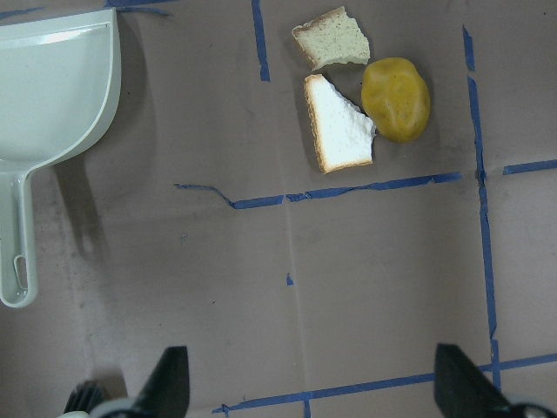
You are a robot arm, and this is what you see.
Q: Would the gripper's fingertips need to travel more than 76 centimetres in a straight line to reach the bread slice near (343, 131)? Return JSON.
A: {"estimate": false}
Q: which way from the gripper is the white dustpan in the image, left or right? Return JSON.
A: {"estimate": "left"}
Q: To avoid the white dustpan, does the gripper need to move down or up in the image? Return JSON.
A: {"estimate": "down"}
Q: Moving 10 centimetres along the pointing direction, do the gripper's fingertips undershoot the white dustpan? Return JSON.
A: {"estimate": true}
